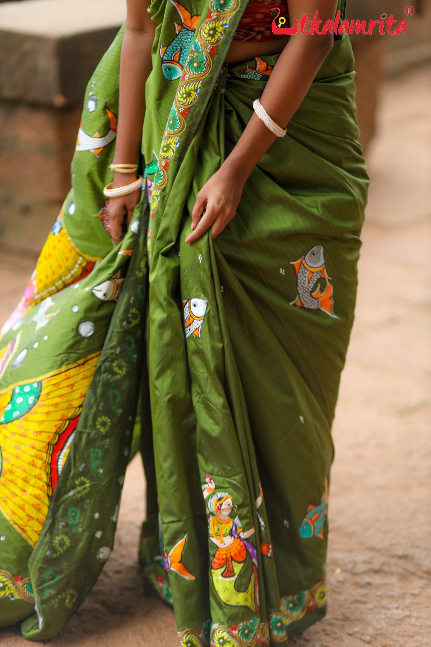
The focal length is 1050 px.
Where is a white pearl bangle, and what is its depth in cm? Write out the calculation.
Position in the image: (123, 189)
Edges: (103, 194), (143, 182)
Size in pixels = √((143 − 103)² + (194 − 182)²) = 42 px
Physical size ≈ 7.0 cm
Depth = focal length × physical size / size in pixels = 1050 × 7.0 / 42 = 175.0 cm
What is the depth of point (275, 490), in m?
1.791
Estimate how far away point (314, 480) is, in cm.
181.0
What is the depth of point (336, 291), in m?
1.791
